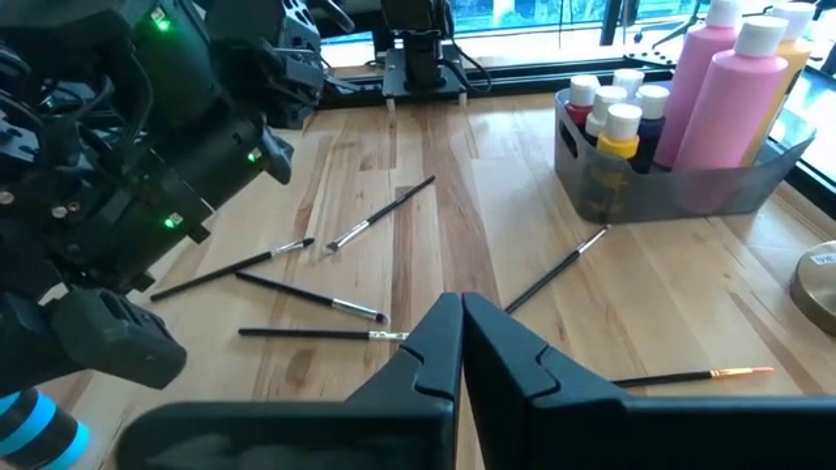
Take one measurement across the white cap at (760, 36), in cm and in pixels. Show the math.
Real size: about 3.0 cm
Endpoints: (740, 34), (780, 39)
Size in pixels = sqrt((780 - 740)^2 + (39 - 34)^2) = 40 px
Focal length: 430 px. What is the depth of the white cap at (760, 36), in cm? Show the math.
Distance from the camera = focal length * real size / size in pixels = 430 * 3.0 / 40 = 32.2 cm
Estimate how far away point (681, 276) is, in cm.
34.8
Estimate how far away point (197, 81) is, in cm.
20.4
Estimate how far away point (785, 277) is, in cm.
33.9
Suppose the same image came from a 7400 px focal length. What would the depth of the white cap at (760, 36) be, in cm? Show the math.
Distance from the camera = focal length * real size / size in pixels = 7400 * 3.0 / 40 = 555.0 cm
